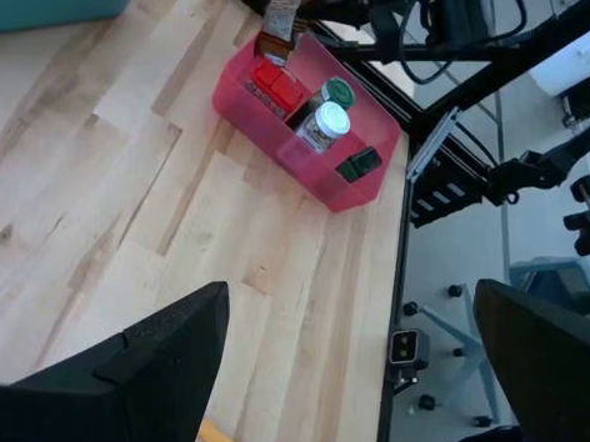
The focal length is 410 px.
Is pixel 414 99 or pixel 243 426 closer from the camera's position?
pixel 243 426

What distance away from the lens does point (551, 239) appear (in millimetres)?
3017

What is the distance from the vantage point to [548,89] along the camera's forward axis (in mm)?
4303

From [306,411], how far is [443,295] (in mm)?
1746

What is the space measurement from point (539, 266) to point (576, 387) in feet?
5.648

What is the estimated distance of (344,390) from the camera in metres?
0.486

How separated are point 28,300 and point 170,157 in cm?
20.2

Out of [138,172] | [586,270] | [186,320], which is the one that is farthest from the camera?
[586,270]

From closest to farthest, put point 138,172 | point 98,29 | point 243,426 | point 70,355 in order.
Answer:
point 70,355, point 243,426, point 138,172, point 98,29

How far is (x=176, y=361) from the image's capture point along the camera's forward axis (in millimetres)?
77

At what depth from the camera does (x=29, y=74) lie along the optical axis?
41.4 cm

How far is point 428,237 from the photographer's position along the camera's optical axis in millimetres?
2118

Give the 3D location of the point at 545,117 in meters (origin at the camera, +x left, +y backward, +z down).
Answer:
(-2.605, -4.059, -1.073)

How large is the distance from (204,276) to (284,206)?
0.495 ft

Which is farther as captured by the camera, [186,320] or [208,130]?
[208,130]

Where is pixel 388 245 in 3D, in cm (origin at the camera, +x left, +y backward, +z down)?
(-14.6, -62.8, 3.8)

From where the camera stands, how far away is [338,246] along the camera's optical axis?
567mm

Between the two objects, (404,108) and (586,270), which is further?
(586,270)

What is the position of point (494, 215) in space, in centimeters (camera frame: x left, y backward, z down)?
(-133.7, -263.9, -3.8)

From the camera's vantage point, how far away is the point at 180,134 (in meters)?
0.488

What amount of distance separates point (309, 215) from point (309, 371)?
20.3cm

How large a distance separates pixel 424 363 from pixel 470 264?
1.949 metres

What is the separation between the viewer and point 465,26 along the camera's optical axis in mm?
474
